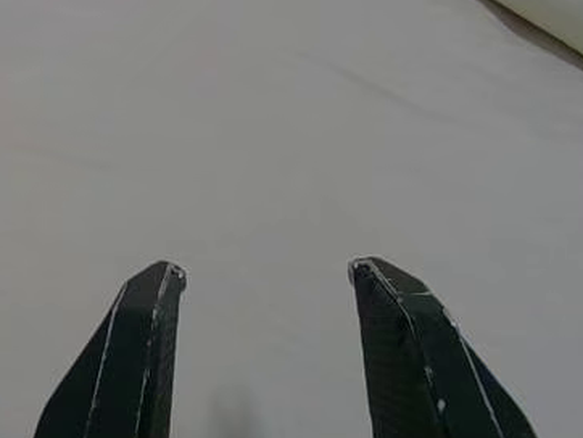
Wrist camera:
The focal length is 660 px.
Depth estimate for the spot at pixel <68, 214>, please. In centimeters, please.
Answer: 28.1 cm from the camera.
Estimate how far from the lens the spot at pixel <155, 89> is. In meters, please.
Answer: The depth is 0.333 m.
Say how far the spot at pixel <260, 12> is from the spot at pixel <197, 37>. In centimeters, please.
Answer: Approximately 4.5 cm.
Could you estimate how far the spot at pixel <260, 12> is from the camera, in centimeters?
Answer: The depth is 38.2 cm.
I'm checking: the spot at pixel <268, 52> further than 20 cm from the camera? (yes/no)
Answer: yes
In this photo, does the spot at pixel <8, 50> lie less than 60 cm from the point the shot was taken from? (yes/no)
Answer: yes
